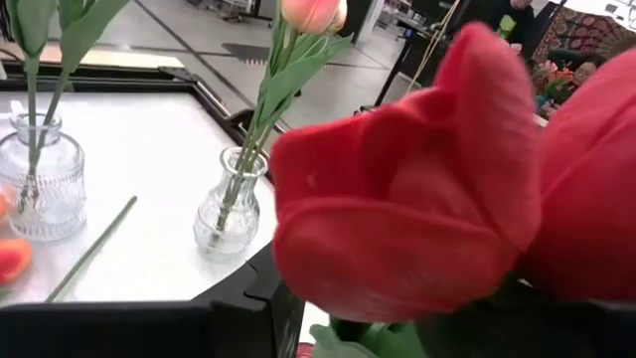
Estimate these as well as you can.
If the wrist camera were remounted upside down, on which side of the gripper would the leaf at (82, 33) show up in its photos, left or right?
right
With the gripper at the image centre, which of its sides is more likely to bump the leaf, left or right?
left
